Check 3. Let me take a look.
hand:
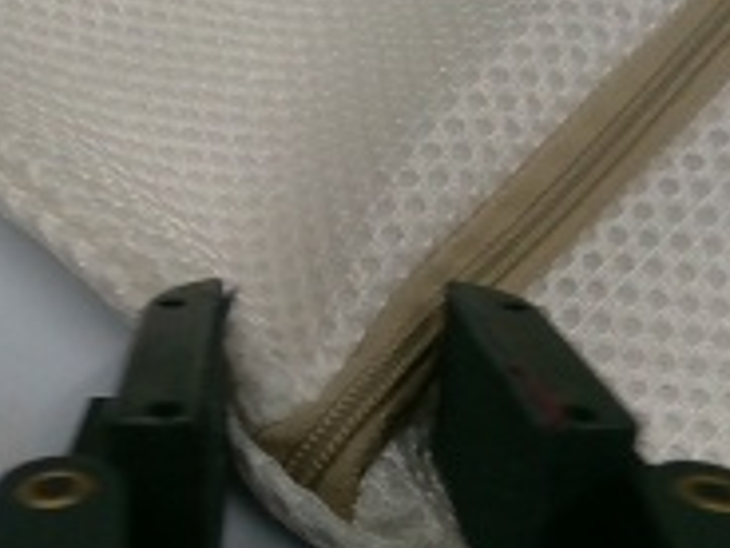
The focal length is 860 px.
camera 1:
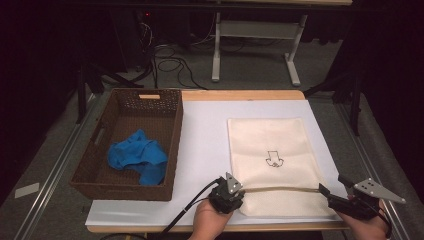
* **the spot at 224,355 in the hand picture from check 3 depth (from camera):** 0.091 metres
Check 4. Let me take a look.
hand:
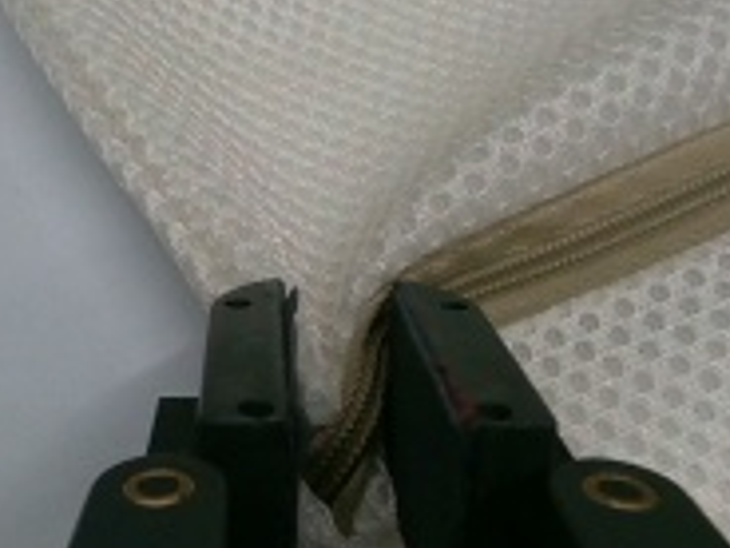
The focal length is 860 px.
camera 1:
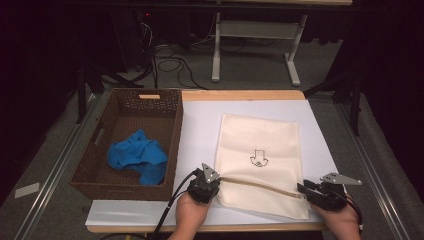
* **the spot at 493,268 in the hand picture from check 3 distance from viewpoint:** 0.105 metres
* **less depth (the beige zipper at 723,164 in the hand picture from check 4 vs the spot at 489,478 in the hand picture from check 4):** The spot at 489,478 in the hand picture from check 4
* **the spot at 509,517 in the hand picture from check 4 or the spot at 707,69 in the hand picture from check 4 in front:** The spot at 509,517 in the hand picture from check 4
